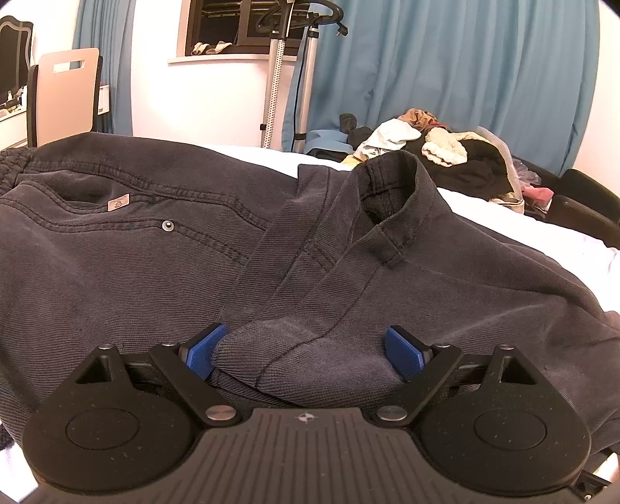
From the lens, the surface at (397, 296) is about 16.3 cm away.
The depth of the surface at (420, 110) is 113.5 cm.
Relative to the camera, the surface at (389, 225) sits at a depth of 17.7 cm.
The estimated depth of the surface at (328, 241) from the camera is 17.6 cm.
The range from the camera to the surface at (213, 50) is 118.1 cm.
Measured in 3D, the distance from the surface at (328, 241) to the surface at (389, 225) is 4.0 cm.
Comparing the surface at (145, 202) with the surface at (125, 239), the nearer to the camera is the surface at (125, 239).
